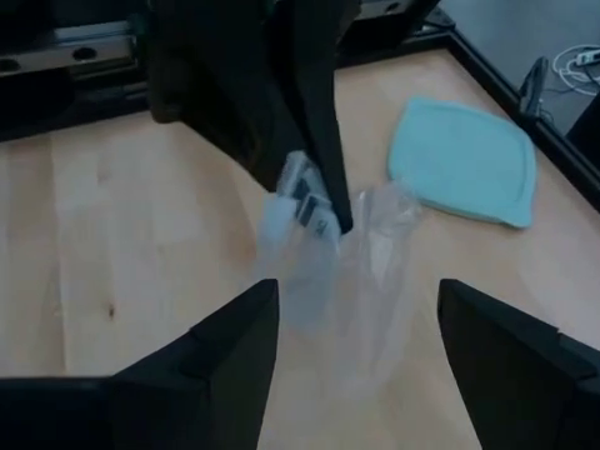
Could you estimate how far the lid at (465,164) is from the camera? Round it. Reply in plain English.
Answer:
The camera is 0.45 m from the lid at (465,164).
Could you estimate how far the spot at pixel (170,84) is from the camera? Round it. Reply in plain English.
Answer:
The camera is 0.13 m from the spot at pixel (170,84).
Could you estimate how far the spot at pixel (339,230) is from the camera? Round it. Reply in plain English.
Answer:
The camera is 0.14 m from the spot at pixel (339,230).
